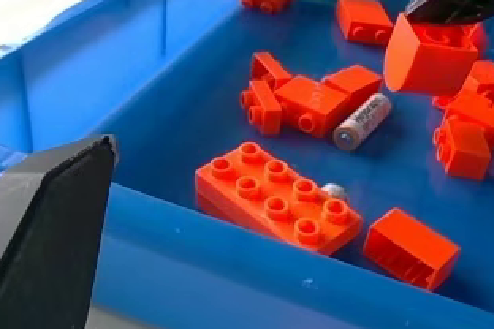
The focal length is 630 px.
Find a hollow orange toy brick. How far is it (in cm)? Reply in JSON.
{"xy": [429, 54], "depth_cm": 28.9}
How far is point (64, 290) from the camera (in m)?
0.079
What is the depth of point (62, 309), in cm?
7.9
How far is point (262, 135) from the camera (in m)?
0.303
